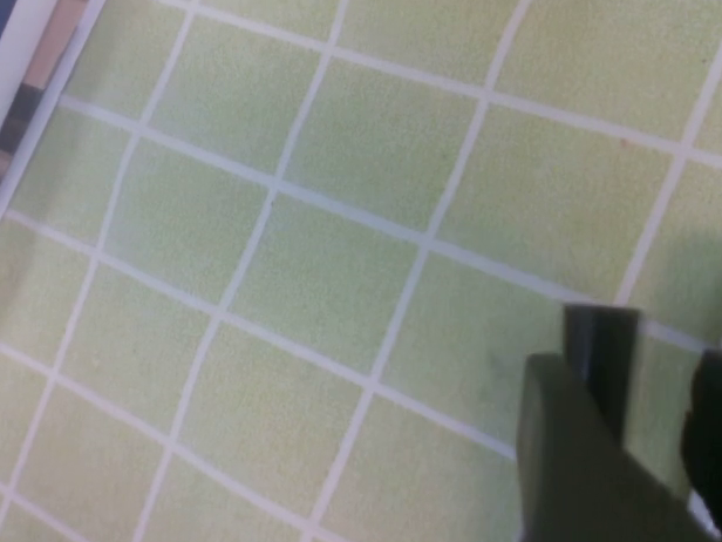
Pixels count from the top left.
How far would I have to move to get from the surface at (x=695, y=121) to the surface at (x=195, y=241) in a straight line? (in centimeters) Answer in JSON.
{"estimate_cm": 13.9}
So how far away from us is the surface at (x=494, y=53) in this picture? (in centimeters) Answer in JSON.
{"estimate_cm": 18.8}
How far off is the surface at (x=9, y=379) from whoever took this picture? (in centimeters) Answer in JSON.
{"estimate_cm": 23.0}
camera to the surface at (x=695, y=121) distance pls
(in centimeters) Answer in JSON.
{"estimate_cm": 17.0}
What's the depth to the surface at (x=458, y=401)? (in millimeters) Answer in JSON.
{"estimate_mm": 181}
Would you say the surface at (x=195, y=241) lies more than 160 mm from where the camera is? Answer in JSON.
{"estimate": true}
